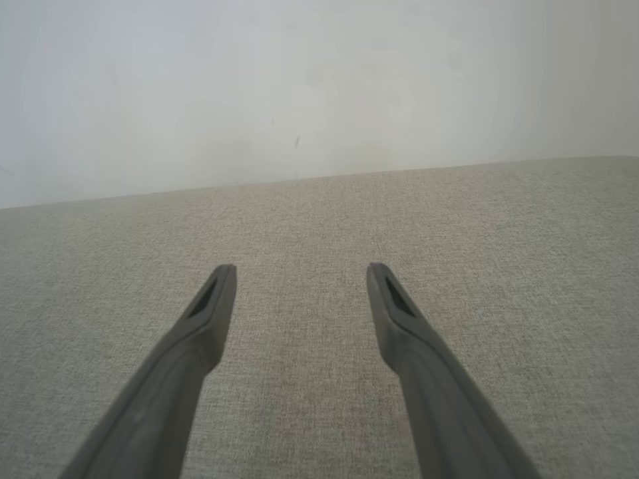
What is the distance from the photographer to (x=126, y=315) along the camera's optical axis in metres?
0.201

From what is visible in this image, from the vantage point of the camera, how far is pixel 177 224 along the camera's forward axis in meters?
0.298

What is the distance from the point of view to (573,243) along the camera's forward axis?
0.217 metres

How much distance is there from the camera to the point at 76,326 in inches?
7.77

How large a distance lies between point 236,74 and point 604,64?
1.570ft

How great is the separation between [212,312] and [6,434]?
0.158 m

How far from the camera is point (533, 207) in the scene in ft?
0.854

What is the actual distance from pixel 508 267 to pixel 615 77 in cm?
41.3

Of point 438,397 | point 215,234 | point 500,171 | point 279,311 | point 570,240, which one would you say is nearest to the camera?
point 438,397

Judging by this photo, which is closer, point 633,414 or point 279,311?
point 633,414

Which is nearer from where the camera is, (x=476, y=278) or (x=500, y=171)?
(x=476, y=278)

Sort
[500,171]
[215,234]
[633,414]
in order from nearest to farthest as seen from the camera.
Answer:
[633,414] → [215,234] → [500,171]

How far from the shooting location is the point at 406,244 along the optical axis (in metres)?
0.229

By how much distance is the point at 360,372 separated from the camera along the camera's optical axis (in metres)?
0.151

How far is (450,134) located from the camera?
483mm

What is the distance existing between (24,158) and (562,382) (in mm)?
779

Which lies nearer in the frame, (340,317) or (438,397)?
(438,397)

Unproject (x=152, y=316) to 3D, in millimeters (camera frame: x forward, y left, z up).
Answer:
(197, 105, -48)

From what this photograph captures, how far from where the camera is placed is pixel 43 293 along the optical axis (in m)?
0.229

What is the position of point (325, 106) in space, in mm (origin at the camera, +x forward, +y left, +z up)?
(477, -9, 188)

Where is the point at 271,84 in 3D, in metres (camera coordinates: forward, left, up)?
(0.468, 0.067, 0.216)

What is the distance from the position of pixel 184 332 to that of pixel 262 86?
0.459m

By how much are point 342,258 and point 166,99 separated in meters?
0.421
